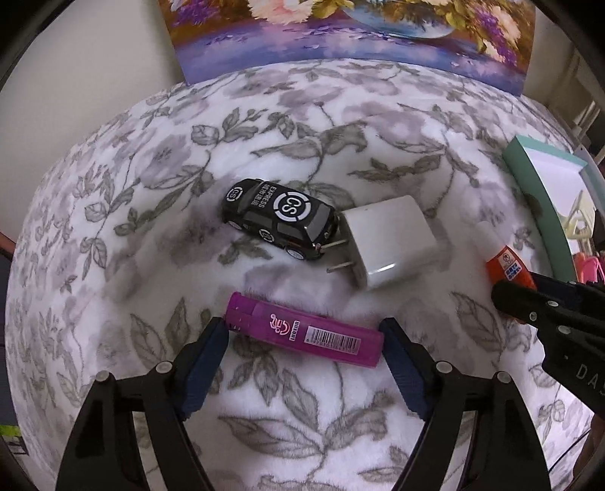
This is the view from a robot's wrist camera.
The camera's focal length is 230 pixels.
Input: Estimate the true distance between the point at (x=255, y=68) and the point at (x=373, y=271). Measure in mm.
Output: 301 mm.
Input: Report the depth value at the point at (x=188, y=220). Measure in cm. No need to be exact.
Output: 14 cm.
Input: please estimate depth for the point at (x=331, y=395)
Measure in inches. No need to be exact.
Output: 4 in.
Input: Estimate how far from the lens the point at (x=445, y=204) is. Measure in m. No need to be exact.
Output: 0.14 m.
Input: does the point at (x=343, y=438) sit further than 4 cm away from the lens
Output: Yes.
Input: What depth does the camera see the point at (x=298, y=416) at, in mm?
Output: 105 mm.
